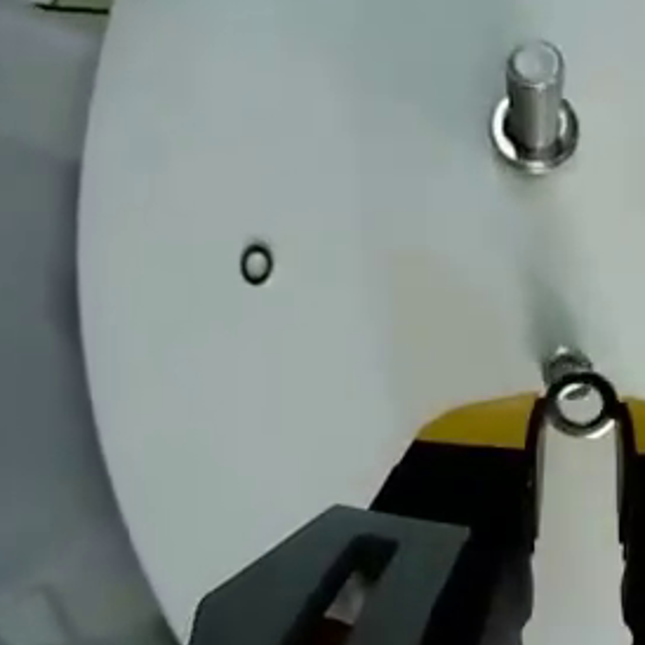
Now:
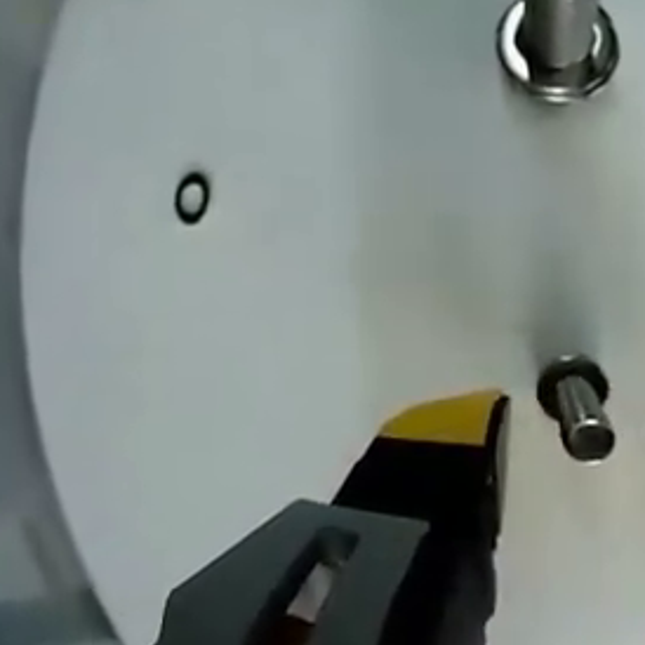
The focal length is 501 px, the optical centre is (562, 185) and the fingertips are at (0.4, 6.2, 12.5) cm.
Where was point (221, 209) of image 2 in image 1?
[279, 272]
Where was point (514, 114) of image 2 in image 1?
[506, 183]
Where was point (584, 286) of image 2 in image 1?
[573, 312]
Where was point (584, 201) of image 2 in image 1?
[565, 246]
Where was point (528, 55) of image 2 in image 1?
[513, 139]
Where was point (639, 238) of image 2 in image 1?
[609, 272]
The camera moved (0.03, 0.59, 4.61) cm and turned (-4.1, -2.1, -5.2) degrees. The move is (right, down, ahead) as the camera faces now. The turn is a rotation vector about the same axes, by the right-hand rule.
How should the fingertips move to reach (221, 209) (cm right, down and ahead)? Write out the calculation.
In image 1: (279, 272)
Lens distortion: too large to triangulate
Estimated depth ≈ 14.5 cm
Right of the camera ≈ -11.9 cm
Down from the camera ≈ 0.8 cm
Offset = (right, down, depth) - fingertips = (-11.9, 0.8, 14.5) - (0.4, 6.2, 12.5) = (-12.3, -5.4, 2.0) cm
Between the fingers? no
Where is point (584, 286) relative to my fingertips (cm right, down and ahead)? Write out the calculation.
In image 1: (573, 312)
Lens distortion: too large to triangulate
Estimated depth ≈ 14.5 cm
Right of the camera = (x - centre x) · depth / focal length = (584 - 562) · 14.5 / 501 = 0.6 cm
Down from the camera = (y - centre y) · depth / focal length = (286 - 185) · 14.5 / 501 = 2.9 cm
Offset = (right, down, depth) - fingertips = (0.6, 2.9, 14.5) - (0.4, 6.2, 12.5) = (0.2, -3.3, 2.0) cm
Between the fingers? no
